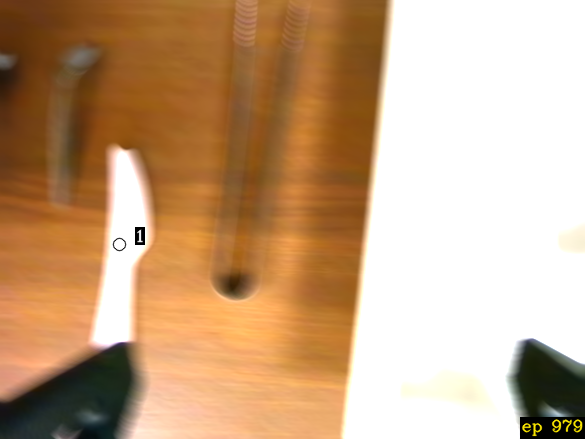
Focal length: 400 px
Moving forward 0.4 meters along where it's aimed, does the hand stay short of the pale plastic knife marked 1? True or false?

False

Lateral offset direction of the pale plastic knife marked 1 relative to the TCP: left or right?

Left

